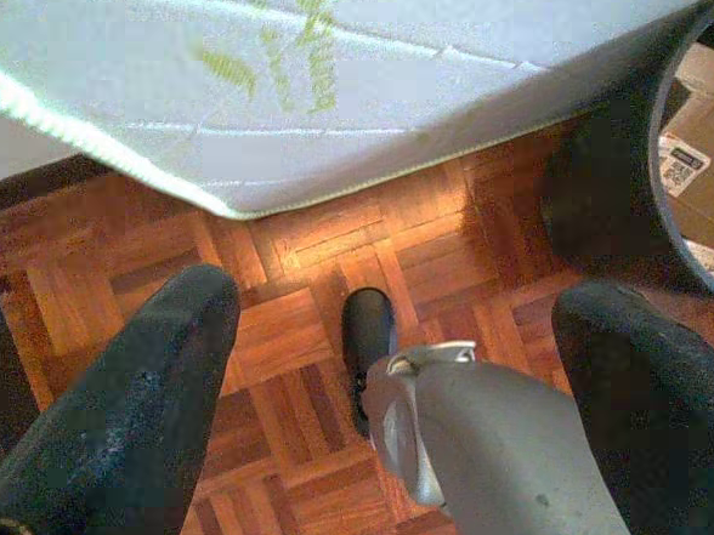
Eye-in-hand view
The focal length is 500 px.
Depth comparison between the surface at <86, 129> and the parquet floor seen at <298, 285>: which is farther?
the parquet floor seen at <298, 285>

